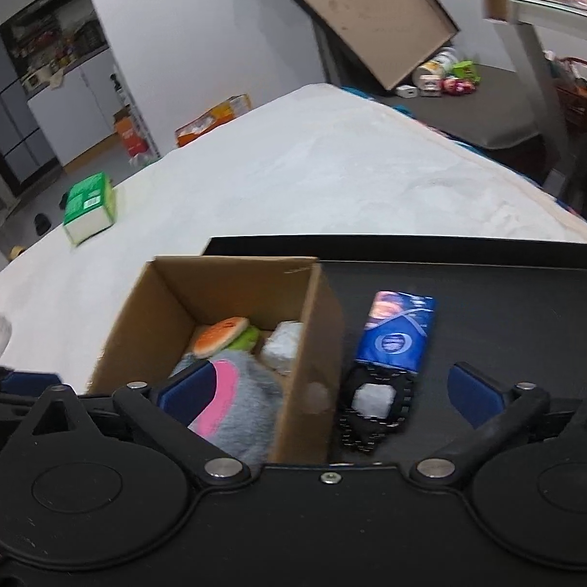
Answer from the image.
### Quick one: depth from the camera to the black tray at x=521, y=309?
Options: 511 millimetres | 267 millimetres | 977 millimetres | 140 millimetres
267 millimetres

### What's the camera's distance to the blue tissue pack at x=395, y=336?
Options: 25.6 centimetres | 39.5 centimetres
25.6 centimetres

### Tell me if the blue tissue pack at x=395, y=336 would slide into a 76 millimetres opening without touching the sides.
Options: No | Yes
Yes

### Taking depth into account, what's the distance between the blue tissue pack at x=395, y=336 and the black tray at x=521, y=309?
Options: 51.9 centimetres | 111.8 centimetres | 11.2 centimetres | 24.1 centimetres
11.2 centimetres

